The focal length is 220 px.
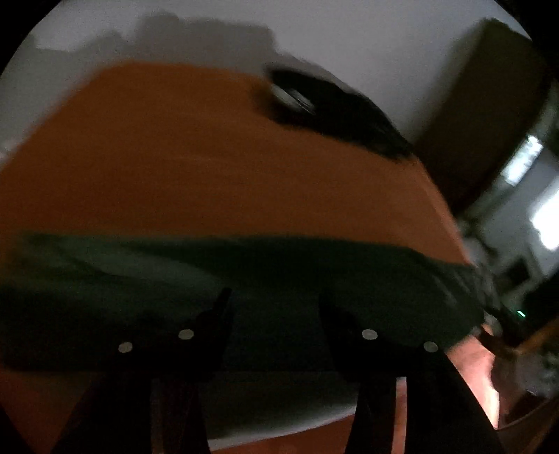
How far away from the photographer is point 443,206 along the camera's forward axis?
1.892ft

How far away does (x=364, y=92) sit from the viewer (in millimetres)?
1007
